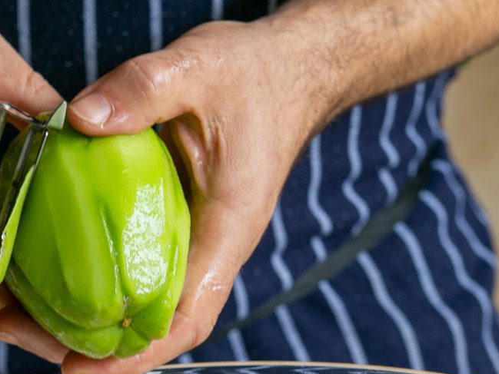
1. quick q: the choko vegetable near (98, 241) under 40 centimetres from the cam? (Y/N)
N.
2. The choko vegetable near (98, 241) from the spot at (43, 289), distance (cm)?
Best guess: 3.8 centimetres.
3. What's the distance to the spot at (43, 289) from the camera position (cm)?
Roughly 91.7 centimetres from the viewpoint.
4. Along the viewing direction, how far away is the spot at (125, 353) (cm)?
Depth: 95.5 centimetres.
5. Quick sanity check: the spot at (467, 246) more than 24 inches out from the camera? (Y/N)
Y.
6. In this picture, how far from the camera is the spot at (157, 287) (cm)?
Maybe 92.3 centimetres.
